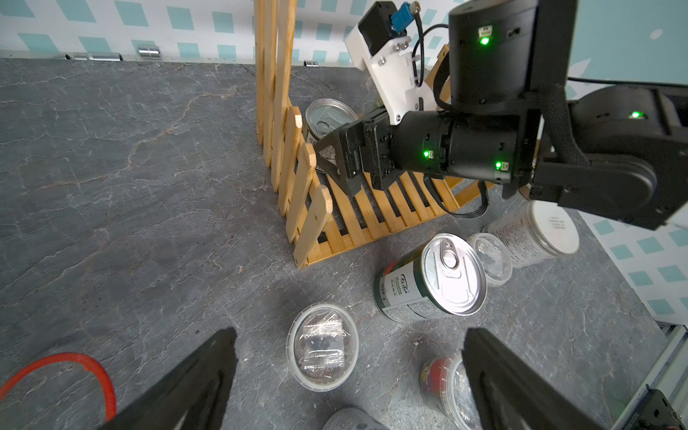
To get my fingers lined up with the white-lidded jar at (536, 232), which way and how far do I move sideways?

26.5 centimeters to the right

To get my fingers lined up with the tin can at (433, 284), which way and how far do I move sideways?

8.0 centimeters to the right

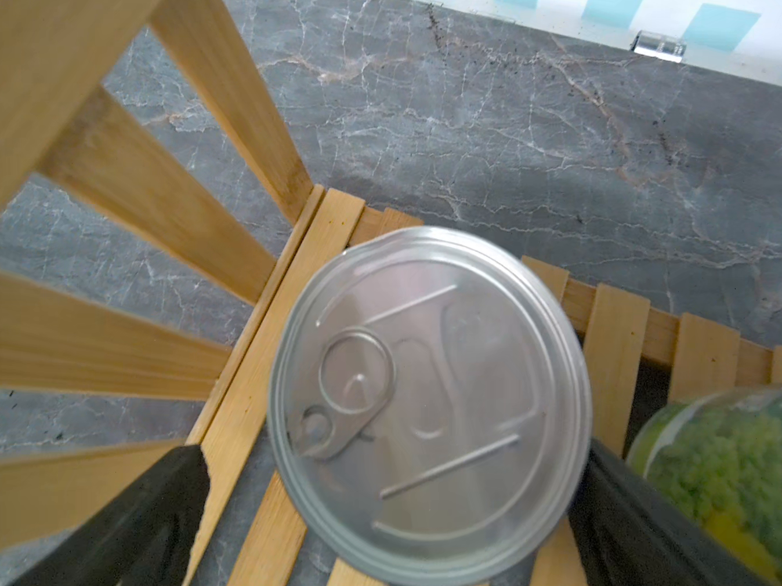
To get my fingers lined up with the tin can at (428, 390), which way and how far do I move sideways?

1.0 centimeters to the right

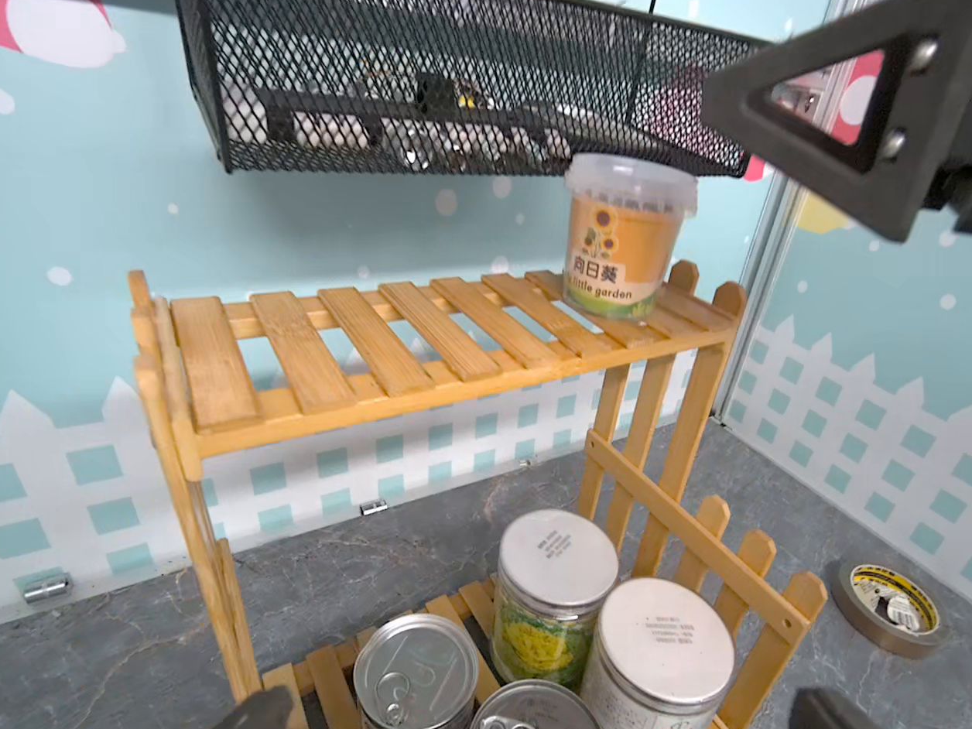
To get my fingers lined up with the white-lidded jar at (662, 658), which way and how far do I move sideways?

7.5 centimeters to the right

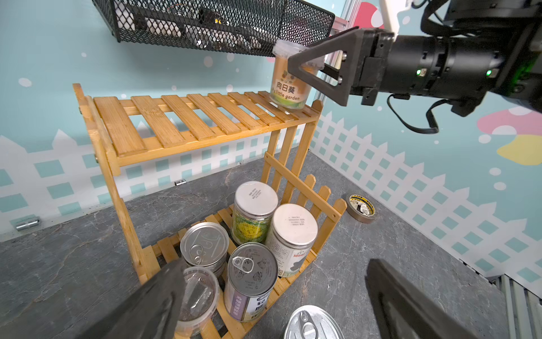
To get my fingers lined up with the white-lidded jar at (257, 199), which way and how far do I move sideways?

3.2 centimeters to the left

